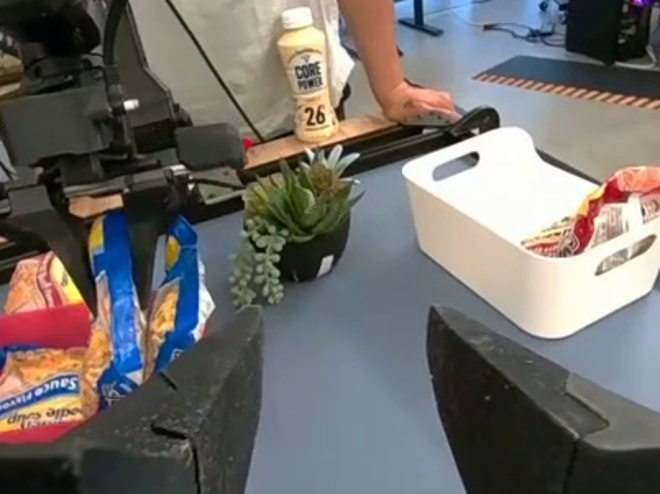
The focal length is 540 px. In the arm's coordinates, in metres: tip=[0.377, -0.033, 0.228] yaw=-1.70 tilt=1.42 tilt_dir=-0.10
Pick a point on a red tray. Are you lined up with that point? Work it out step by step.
Red tray: at (56, 327)
Going straight down, the gripper lands: below the picture
Error right in the picture: about -0.248 m
Error up in the picture: about 0.256 m
Picture right, in the arm's axes = (cos(yaw), sin(yaw)) = (cos(-1.70), sin(-1.70)) = (-0.129, -0.992)
Picture up, in the arm's axes = (-sin(yaw), cos(yaw)) = (0.992, -0.129)
Move = error right * picture right + error up * picture up = -0.248 * (-0.129, -0.992) + 0.256 * (0.992, -0.129) = (0.286, 0.213) m
Goal = tip + move = (0.377, -0.033) + (0.286, 0.213) = (0.663, 0.180) m
Distance to move = sqrt(0.286^2 + 0.213^2) = 0.357 m
Lined up (within 0.02 m)? 0.357 >= 0.02, so no
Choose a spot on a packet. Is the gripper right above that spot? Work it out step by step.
Packet: at (35, 394)
Going straight down, the gripper lands: below the picture
Error right in the picture: about -0.248 m
Error up in the picture: about 0.198 m
Picture right, in the arm's axes = (cos(yaw), sin(yaw)) = (cos(-1.70), sin(-1.70)) = (-0.129, -0.992)
Picture up, in the arm's axes = (-sin(yaw), cos(yaw)) = (0.992, -0.129)
Move = error right * picture right + error up * picture up = -0.248 * (-0.129, -0.992) + 0.198 * (0.992, -0.129) = (0.228, 0.220) m
Goal = tip + move = (0.377, -0.033) + (0.228, 0.220) = (0.605, 0.187) m
Distance to move = sqrt(0.228^2 + 0.220^2) = 0.317 m
Lined up (within 0.02 m)? 0.317 >= 0.02, so no
